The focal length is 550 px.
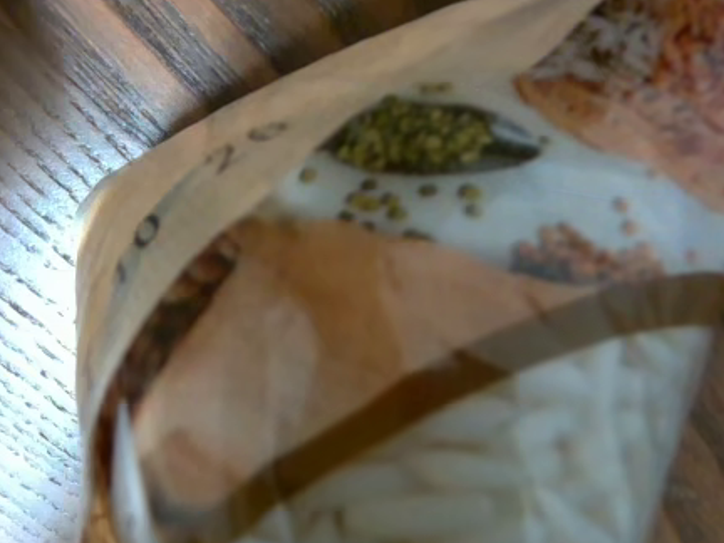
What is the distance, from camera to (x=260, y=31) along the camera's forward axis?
7.4cm

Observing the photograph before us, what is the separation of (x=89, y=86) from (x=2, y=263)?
0.111 ft

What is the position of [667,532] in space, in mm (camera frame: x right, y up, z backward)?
(64, -55, -119)

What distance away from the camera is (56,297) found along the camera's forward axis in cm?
8.7

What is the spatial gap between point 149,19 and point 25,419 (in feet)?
0.248

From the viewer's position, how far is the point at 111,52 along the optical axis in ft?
0.242

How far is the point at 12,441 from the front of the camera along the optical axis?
0.098 m

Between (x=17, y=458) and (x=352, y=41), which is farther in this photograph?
(x=17, y=458)

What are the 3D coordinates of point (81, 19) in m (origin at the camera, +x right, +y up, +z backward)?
(-0.039, 0.035, -0.072)

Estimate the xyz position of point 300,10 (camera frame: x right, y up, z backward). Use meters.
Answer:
(-0.009, 0.036, -0.074)

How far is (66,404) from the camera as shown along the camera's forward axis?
0.096m

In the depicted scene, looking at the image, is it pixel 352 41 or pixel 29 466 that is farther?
pixel 29 466

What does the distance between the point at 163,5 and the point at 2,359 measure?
0.067 m

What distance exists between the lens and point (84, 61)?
74mm

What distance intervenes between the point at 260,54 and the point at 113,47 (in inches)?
0.82

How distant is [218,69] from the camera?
0.076 m

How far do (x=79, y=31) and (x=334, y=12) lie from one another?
3.6 centimetres

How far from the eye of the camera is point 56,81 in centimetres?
7.4

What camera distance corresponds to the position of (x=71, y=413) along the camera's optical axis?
97 millimetres

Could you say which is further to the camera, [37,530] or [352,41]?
[37,530]
